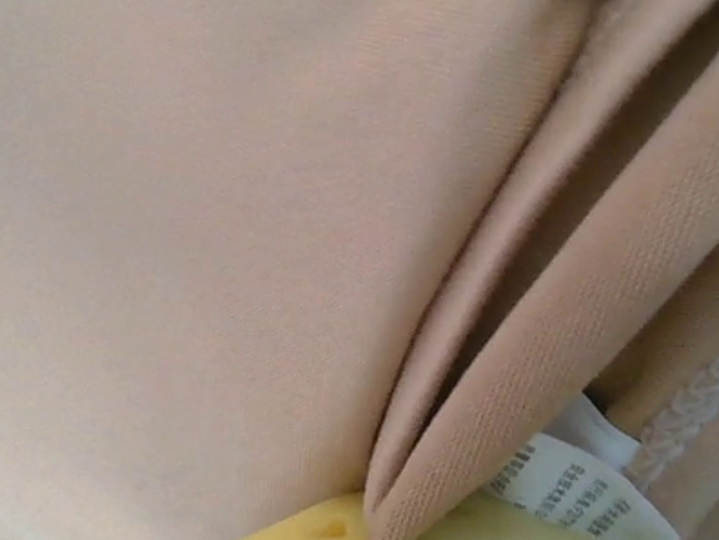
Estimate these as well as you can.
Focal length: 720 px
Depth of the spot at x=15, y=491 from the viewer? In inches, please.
6.7 inches
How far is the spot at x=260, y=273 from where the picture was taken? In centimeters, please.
13.7 centimeters
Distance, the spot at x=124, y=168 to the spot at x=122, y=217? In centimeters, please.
1.0 centimeters
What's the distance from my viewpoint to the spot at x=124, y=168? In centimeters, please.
14.9 centimeters
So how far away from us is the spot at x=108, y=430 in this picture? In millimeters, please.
157 millimeters
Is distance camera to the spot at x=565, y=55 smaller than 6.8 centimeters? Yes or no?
No
